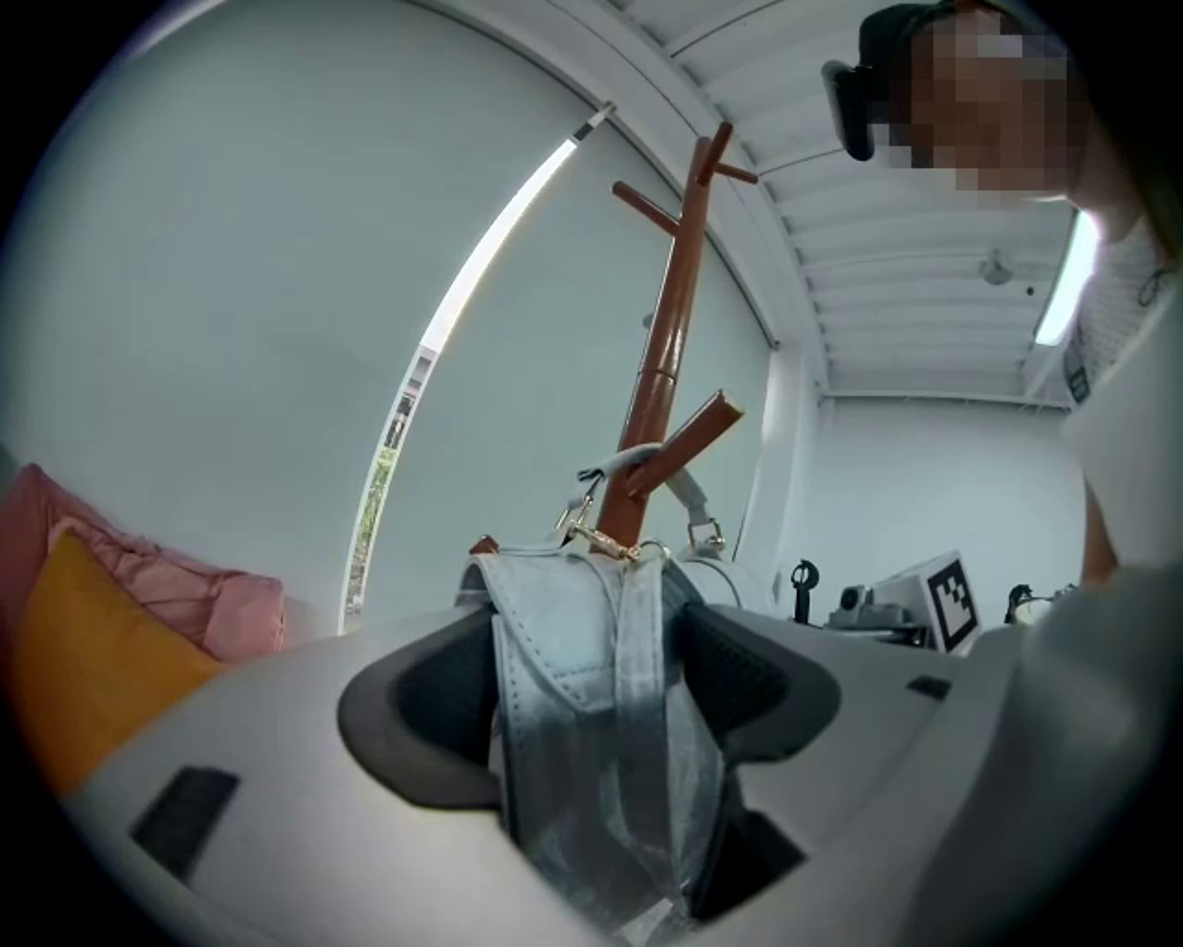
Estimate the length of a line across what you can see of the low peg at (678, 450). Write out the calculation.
Actual size ≈ 7.1 cm
Edges: (629, 496), (730, 404)
Apparent size = √((730 − 629)² + (496 − 404)²) = 137 px
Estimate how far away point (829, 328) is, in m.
1.733
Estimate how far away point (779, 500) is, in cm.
153.4
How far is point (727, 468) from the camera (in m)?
1.314
